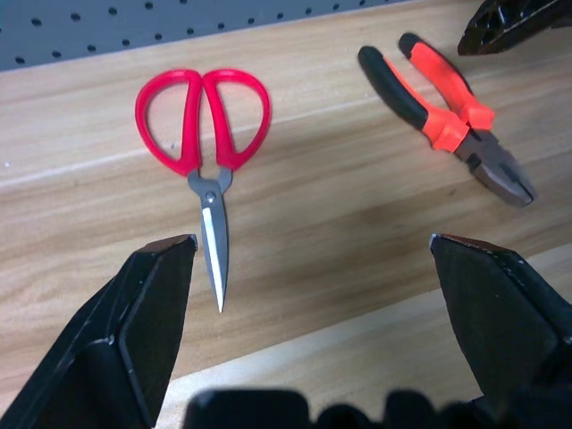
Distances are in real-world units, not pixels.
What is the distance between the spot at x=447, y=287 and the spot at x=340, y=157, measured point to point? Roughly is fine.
Best guess: 14 cm.
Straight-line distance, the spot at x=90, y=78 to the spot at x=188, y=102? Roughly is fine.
8 cm
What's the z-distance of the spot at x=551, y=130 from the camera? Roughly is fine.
24 cm, roughly.
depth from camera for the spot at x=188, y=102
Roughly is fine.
Its depth is about 23 cm.
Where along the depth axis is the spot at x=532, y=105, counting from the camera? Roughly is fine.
Maybe 25 cm.
